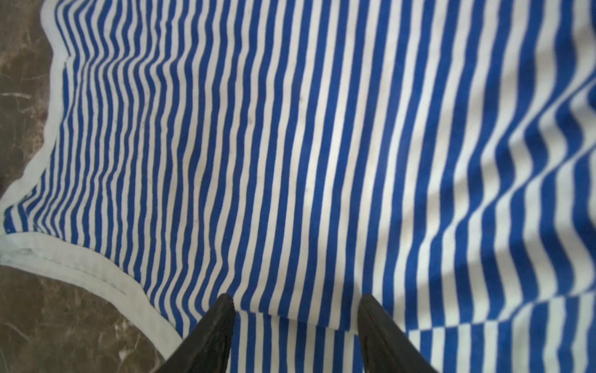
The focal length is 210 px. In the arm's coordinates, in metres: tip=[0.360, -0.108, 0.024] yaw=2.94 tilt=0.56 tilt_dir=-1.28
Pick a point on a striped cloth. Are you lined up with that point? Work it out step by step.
Striped cloth: pixel (299, 156)
Where the gripper would land: (303, 289)
Error right in the picture ≈ -0.001 m
Error up in the picture ≈ 0.065 m
Picture right, in the arm's axes = (cos(yaw), sin(yaw)) = (cos(2.94), sin(2.94)) = (-0.980, 0.200)
Picture up, in the arm's axes = (-sin(yaw), cos(yaw)) = (-0.200, -0.980)
Move = error right × picture right + error up × picture up = -0.001 × (-0.980, 0.200) + 0.065 × (-0.200, -0.980) = (-0.012, -0.064) m
New position = tip + move = (0.360, -0.108) + (-0.012, -0.064) = (0.348, -0.172) m
Distance to move = √((-0.012)² + (-0.064)²) = 0.065 m
Lined up (within 0.02 m)? 0.065 ≥ 0.02, so no
